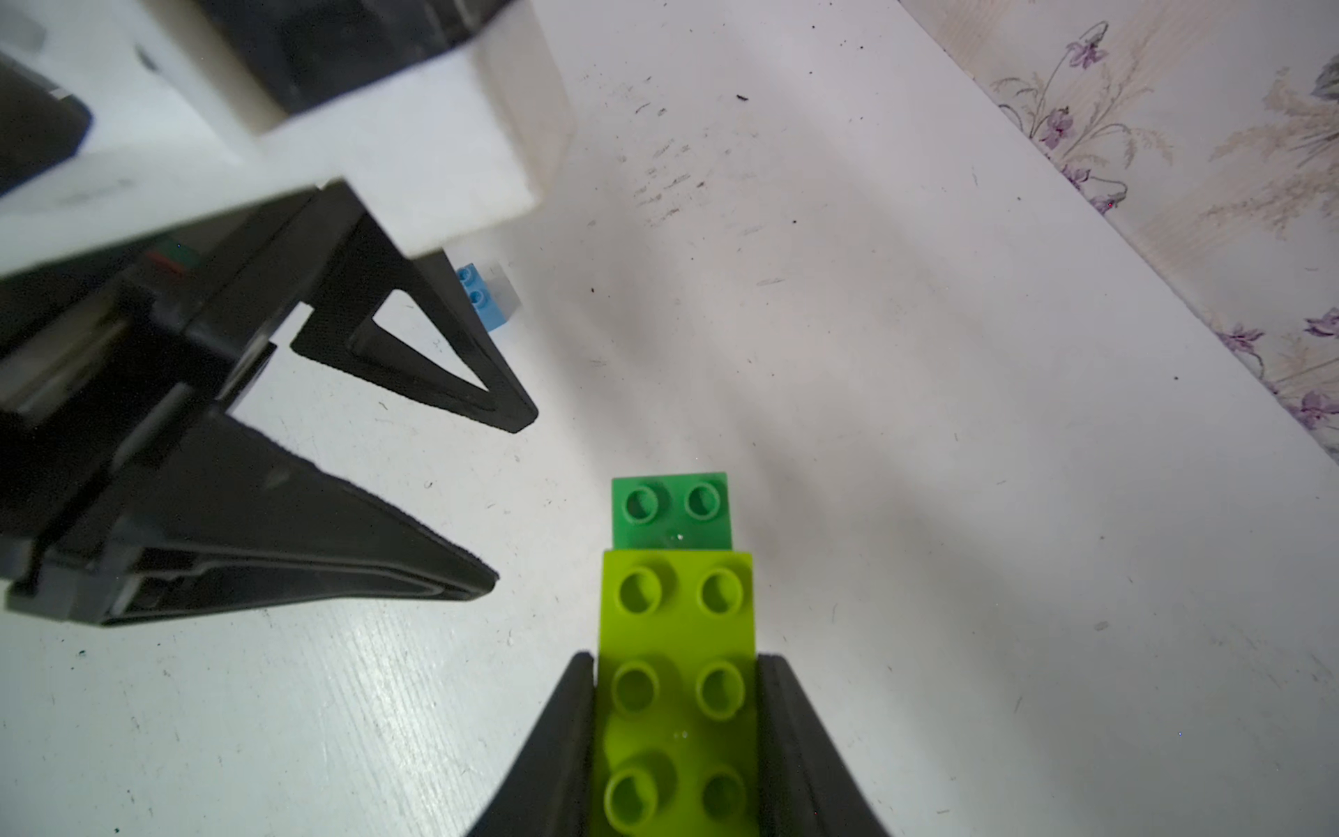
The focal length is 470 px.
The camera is 0.262 metres above the table.
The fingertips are 0.156 metres off the table.
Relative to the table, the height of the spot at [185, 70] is 0.220 metres.
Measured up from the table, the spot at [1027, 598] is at 0.000 metres.
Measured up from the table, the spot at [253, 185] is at 0.206 metres.
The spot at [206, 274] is 0.182 metres above the table.
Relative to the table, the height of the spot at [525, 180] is 0.206 metres.
